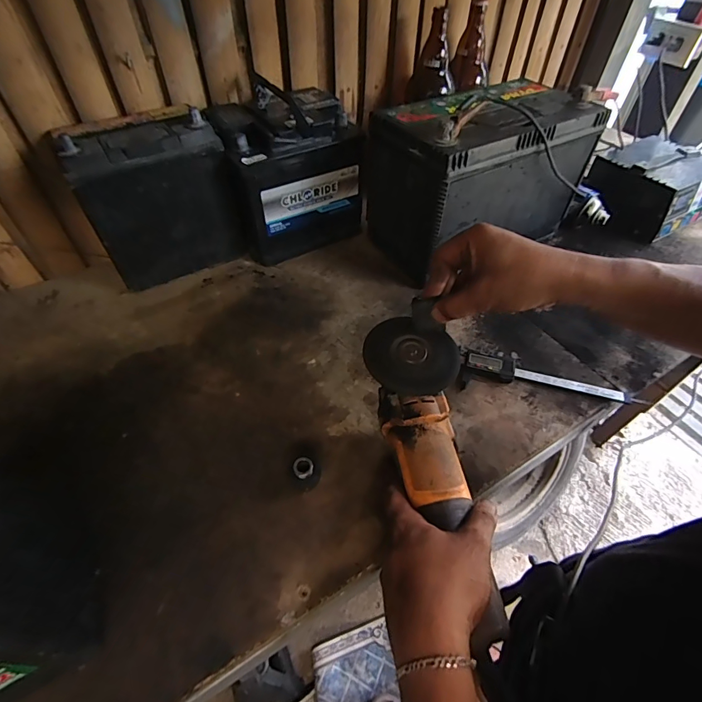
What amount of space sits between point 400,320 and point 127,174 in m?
0.39

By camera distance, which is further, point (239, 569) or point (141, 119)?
point (141, 119)

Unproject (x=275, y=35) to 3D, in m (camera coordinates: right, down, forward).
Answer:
(-0.112, -0.469, 0.586)

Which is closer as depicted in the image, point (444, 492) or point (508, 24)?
point (444, 492)

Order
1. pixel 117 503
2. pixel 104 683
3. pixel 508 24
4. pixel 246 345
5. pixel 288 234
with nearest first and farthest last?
pixel 104 683
pixel 117 503
pixel 246 345
pixel 288 234
pixel 508 24

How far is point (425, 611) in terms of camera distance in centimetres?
25.9

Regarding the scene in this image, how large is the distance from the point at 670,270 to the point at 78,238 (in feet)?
2.52

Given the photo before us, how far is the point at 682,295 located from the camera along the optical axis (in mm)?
313

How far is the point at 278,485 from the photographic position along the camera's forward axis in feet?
1.34

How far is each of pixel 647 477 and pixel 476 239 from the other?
4.420ft

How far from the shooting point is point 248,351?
52.9 centimetres

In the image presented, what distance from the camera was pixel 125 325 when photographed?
0.56 meters

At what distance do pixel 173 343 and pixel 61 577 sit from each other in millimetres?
293

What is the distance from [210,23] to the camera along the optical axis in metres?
0.56

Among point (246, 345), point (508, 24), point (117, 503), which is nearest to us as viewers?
point (117, 503)

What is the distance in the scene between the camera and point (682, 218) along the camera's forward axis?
69.5 cm

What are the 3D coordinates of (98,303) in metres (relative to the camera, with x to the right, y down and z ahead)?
(-0.383, -0.072, 0.597)

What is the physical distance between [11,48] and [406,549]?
69.6 centimetres

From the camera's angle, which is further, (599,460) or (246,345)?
(599,460)

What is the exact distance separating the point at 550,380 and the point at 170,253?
56.4 centimetres

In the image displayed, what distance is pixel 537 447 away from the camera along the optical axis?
1.435ft

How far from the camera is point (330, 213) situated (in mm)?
648

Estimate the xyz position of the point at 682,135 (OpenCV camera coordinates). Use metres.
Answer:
(1.163, -0.757, 1.381)
